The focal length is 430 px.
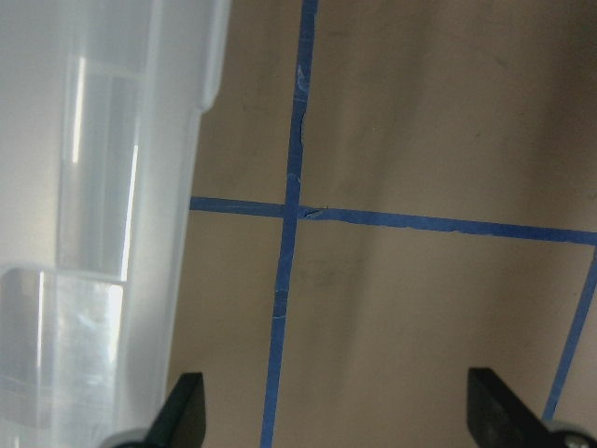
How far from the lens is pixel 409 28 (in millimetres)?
278

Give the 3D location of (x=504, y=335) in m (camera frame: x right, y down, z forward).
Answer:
(0.163, 0.089, 0.346)

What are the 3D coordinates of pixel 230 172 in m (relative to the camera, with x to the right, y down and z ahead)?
(-0.048, -0.036, 0.299)

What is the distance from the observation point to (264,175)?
30.1cm

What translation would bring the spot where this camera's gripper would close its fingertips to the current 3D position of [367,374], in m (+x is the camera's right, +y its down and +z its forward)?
(0.043, 0.064, 0.190)

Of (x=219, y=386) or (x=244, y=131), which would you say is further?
(x=219, y=386)

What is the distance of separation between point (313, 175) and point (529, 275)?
0.603 ft

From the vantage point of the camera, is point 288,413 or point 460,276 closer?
point 460,276

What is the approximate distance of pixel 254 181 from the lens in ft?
0.990

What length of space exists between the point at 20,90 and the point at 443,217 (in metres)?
0.287

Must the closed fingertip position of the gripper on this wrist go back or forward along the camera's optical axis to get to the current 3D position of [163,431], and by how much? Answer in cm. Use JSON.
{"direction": "back", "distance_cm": 4.9}

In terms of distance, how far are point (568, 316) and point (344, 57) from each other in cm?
26.6

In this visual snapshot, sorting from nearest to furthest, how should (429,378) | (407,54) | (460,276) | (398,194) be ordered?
(407,54) < (398,194) < (460,276) < (429,378)

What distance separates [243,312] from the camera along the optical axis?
330 millimetres

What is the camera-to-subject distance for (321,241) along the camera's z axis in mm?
316

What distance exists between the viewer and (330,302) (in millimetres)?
331

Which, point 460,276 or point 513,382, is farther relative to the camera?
point 513,382

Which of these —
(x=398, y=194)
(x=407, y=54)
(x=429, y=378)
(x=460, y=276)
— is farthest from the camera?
(x=429, y=378)

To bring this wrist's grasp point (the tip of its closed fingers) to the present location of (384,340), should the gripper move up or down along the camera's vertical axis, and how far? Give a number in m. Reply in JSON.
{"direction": "down", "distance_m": 0.034}

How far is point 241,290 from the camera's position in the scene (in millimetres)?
324

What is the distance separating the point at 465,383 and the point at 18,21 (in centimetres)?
40.6

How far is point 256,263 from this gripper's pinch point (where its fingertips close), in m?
0.167

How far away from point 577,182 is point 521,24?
0.119m

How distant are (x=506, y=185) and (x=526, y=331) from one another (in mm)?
124

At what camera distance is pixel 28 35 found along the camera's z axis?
255mm

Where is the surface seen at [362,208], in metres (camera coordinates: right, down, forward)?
(0.044, -0.011, 0.311)

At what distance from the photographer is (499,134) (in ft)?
0.985
